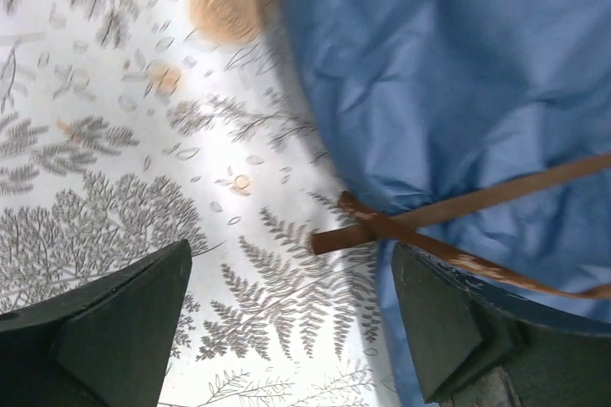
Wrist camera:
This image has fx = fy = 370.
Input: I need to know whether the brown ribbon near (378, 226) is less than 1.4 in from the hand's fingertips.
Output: no
